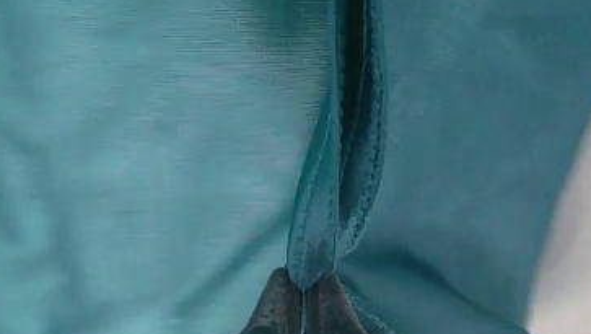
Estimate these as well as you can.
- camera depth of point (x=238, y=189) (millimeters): 183
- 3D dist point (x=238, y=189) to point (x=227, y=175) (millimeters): 5
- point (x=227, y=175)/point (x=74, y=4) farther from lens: point (x=227, y=175)
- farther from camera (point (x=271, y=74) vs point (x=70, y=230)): point (x=70, y=230)
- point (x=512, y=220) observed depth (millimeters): 196
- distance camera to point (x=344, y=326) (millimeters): 107
